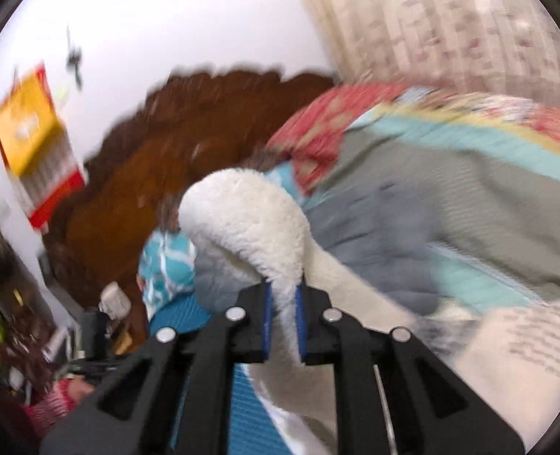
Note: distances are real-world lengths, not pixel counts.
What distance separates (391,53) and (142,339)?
1.595 meters

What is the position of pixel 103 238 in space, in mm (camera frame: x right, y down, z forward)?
(-762, 54, 749)

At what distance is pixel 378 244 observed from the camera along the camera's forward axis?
1.141 feet

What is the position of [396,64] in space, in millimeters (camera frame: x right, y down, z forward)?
(599, -831, 804)

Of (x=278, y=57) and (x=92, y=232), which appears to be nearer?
(x=92, y=232)

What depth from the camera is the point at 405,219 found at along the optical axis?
0.364m

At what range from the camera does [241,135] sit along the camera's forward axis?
0.964 metres

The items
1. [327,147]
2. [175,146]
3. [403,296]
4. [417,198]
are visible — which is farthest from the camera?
[175,146]

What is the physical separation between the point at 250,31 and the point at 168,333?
1.286 m

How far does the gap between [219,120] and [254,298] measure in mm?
981

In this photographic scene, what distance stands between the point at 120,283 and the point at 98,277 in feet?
0.370

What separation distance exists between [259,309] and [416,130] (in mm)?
603

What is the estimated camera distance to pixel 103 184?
702 millimetres

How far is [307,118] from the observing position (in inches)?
28.29

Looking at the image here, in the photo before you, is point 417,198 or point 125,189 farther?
point 125,189

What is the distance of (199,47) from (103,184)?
740mm

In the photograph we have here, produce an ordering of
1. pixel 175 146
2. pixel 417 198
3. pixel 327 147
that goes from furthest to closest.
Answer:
pixel 175 146 → pixel 327 147 → pixel 417 198

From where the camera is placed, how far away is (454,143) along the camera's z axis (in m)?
0.370

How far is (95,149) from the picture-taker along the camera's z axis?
2.111ft

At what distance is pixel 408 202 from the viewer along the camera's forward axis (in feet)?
1.382

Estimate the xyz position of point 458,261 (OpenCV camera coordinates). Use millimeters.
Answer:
(319, 64, 304)

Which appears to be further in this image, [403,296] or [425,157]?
[425,157]

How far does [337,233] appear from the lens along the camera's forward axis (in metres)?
0.421
